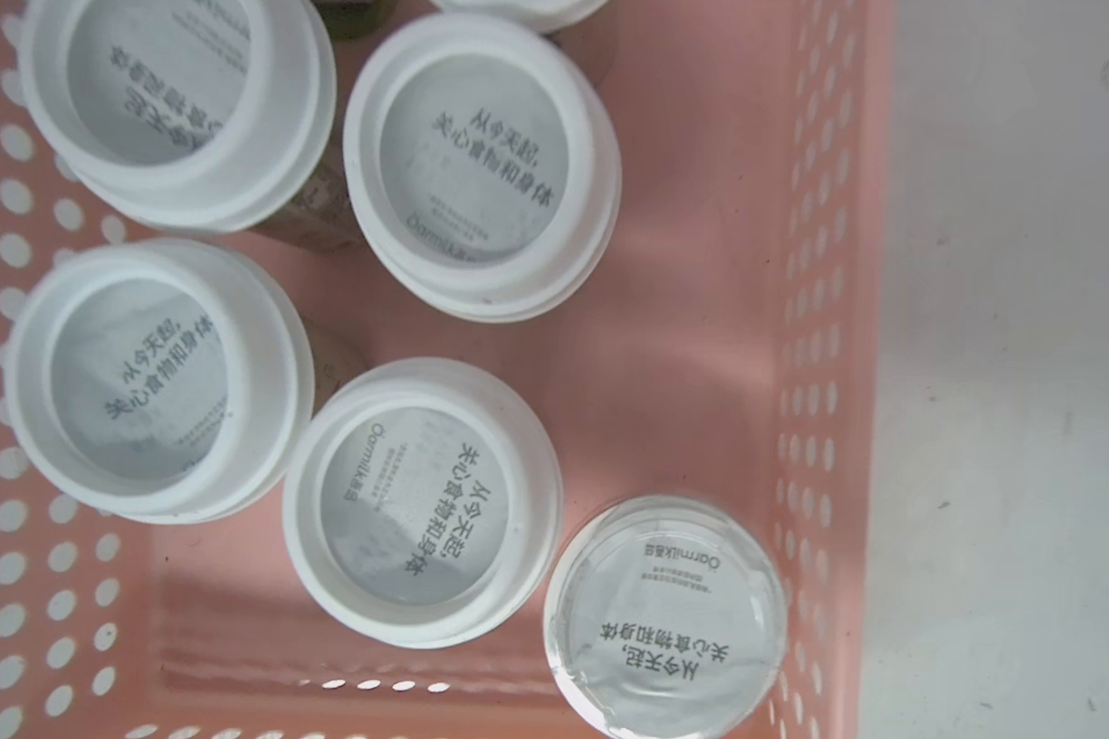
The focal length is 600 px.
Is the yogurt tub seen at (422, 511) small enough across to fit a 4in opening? Yes.
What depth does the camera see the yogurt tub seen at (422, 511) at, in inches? That's 6.3in.
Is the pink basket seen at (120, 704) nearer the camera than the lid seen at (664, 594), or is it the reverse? The lid, it seems.
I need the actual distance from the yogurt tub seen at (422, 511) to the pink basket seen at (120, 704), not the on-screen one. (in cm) Around 16.4cm, point to point.
